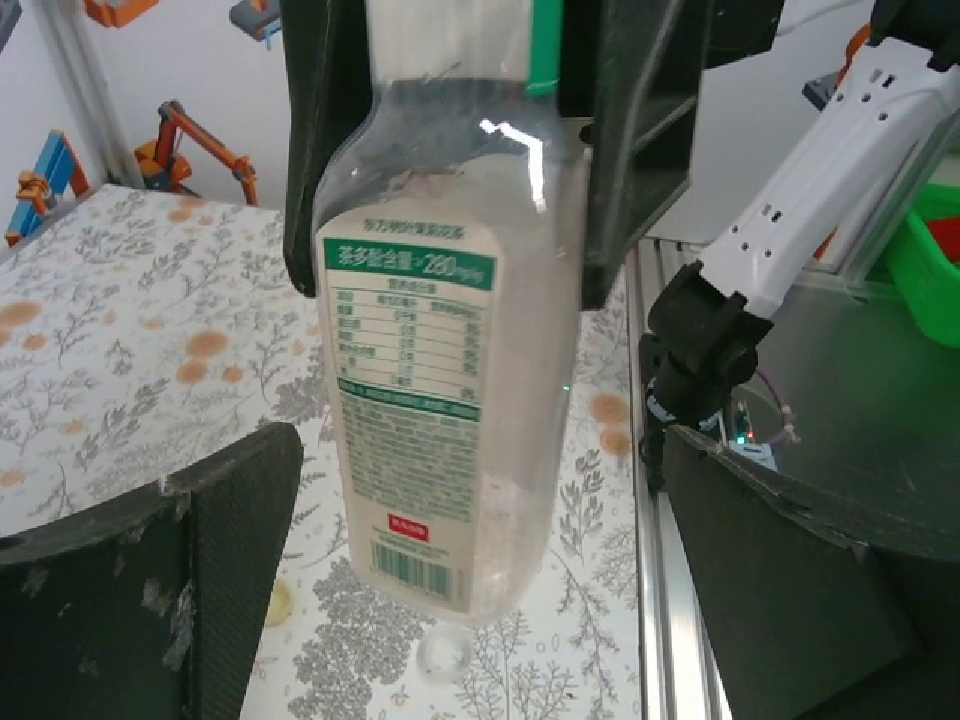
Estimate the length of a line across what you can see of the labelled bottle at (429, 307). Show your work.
Physical size ≈ 6.0 cm
Opposite edges: (320, 302), (578, 315)
Size in the image = √((578 - 320)² + (315 - 302)²) = 258 px
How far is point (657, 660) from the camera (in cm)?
40.4
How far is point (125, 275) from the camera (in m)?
0.657
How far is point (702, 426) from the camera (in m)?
0.539
